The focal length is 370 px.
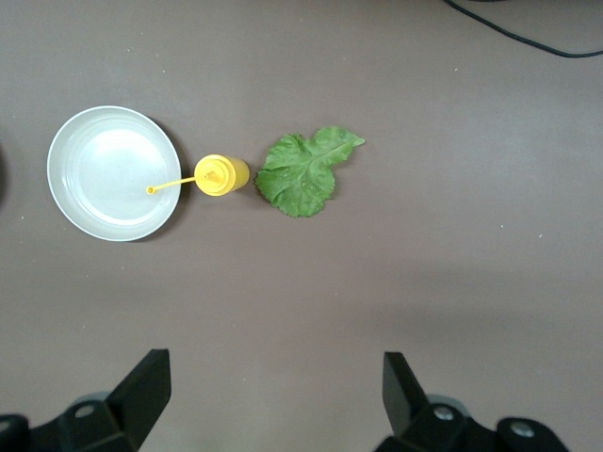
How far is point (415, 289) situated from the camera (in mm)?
588

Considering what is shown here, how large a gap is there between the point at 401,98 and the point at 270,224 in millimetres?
275

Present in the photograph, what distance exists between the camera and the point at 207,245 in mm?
578

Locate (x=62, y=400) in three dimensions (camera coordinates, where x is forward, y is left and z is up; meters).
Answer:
(0.618, 0.413, -0.297)

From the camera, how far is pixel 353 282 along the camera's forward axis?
587mm

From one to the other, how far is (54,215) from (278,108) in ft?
1.279

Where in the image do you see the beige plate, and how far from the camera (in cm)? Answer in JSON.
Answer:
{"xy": [115, 172], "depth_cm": 55.3}

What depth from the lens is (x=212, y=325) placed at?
23.56 inches

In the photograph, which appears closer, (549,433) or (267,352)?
(549,433)

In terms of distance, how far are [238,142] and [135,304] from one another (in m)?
0.313

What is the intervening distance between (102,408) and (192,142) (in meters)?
0.491

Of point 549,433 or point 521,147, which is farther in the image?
point 521,147

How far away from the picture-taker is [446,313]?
0.595 m

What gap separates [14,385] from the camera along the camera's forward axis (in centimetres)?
61.4

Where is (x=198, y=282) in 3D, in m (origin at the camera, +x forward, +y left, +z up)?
(0.587, 0.170, -0.089)

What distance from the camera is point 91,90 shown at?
1.771ft

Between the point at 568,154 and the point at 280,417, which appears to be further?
the point at 280,417

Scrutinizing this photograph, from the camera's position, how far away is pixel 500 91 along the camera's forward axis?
1.773ft
